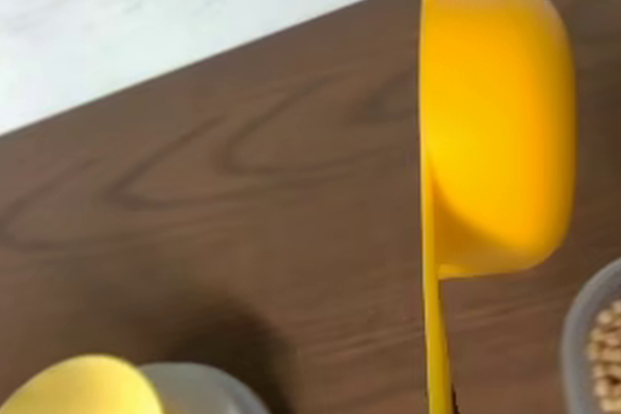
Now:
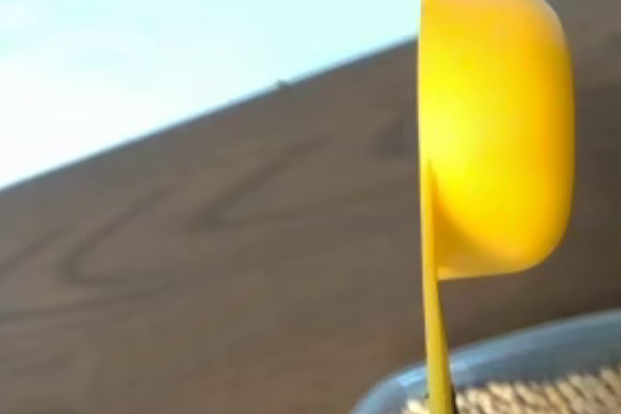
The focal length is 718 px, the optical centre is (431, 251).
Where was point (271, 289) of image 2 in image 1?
hidden
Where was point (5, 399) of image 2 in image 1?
[171, 284]
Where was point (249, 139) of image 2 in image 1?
[407, 27]
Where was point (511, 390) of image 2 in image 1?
out of view
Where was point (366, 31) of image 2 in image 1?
out of view
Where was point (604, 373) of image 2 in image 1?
out of view
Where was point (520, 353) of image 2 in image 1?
out of view
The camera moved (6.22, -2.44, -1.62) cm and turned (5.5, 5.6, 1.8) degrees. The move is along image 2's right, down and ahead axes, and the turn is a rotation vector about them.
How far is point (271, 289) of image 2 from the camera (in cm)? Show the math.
Match in image 1: hidden, so can't triangulate
Depth ≈ 44.1 cm
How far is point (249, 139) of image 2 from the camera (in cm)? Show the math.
Match in image 1: (407, 27)
Lens distortion: small
Without the rotation = (407, 27) rotated by (-5.5, -5.6, -1.8) degrees = (332, 101)
Disparity in x = 332 - 249 = 83 px
Pixels from centre = 332 - 431 = -99 px
Depth = (focal length * move right - pixels from centre * move ahead) / disparity = (718 * 6.22 - (-99) * (-1.62)) / 83 = (4465.96 - 160.38) / 83 = 4305.58 / 83 = 51.9 cm
